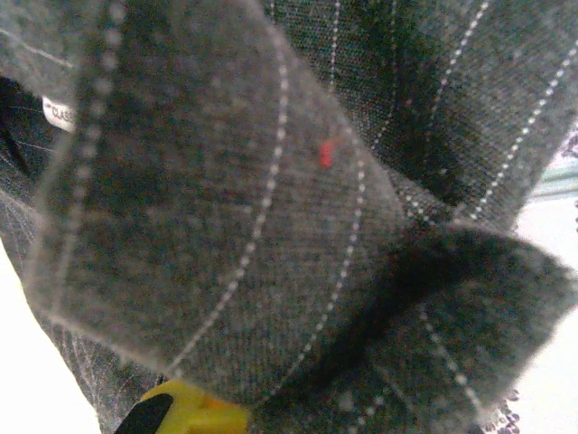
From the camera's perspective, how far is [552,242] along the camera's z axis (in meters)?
0.441

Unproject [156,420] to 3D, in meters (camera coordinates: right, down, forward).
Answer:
(-0.021, 0.032, 0.056)

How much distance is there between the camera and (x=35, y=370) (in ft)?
0.991

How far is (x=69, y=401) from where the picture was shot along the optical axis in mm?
315

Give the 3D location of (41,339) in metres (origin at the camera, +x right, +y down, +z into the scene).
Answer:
(-0.216, 0.104, 0.307)

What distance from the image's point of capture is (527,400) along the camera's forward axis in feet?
1.279

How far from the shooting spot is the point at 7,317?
0.294 metres

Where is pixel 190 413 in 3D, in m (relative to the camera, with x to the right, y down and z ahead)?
(-0.016, 0.032, 0.058)

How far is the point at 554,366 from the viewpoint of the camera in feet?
1.266

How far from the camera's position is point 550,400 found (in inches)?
14.80

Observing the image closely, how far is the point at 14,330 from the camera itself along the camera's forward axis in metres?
0.296

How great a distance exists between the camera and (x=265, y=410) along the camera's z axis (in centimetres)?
5.8
